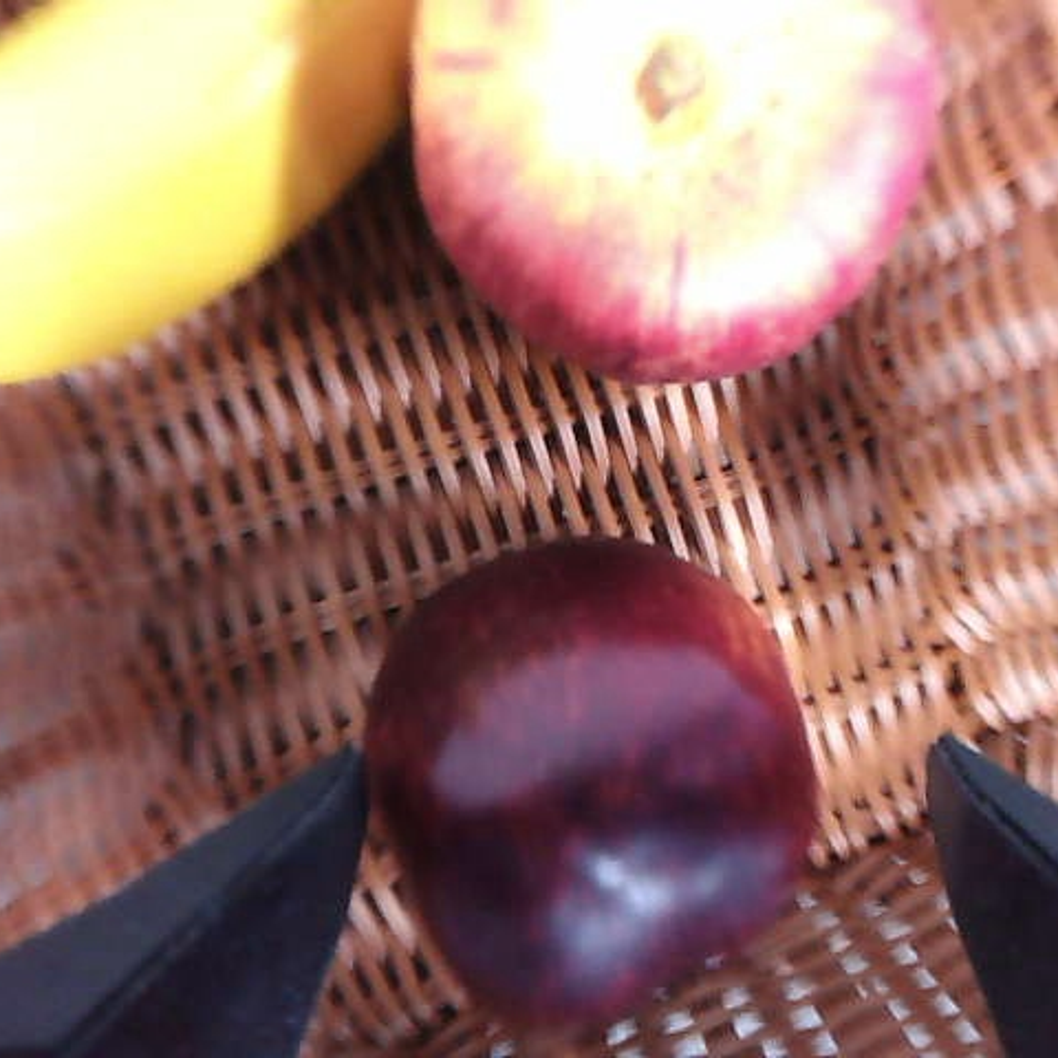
1. Let's figure out how wide the dark maroon plum at pixel <594, 807> is.
Options: 13 centimeters | 20 centimeters | 9 centimeters | 6 centimeters
6 centimeters
2. How far is the banana at pixel <128, 177> from the red apple at pixel <666, 177>?
Options: 11 centimeters | 7 centimeters | 19 centimeters | 33 centimeters
7 centimeters
3. Let me know the depth of the dark maroon plum at pixel <594, 807>.
Options: 33 centimeters | 20 centimeters | 55 centimeters | 12 centimeters
12 centimeters
